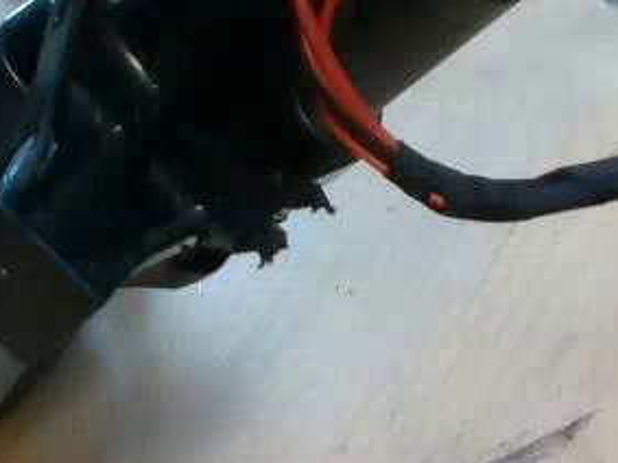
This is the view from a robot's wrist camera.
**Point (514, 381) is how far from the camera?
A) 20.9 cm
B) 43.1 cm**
B

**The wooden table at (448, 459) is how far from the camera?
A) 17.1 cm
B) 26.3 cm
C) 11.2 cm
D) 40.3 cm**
D

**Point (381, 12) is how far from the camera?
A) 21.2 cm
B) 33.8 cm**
A

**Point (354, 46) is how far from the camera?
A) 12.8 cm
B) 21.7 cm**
B

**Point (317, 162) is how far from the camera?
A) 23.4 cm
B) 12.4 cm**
A

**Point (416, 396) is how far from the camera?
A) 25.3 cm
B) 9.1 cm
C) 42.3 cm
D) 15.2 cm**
C

